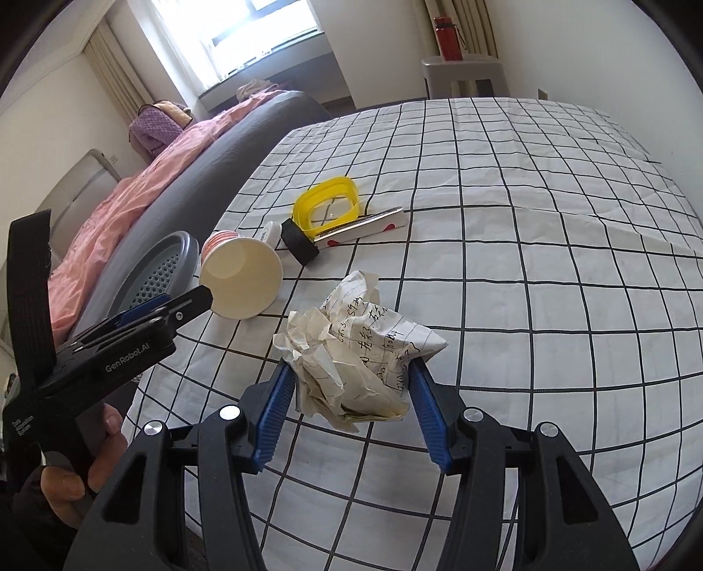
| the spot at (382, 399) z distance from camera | 4.0 inches |
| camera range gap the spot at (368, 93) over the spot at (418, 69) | 10.1 inches |
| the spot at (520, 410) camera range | 4.8 inches |
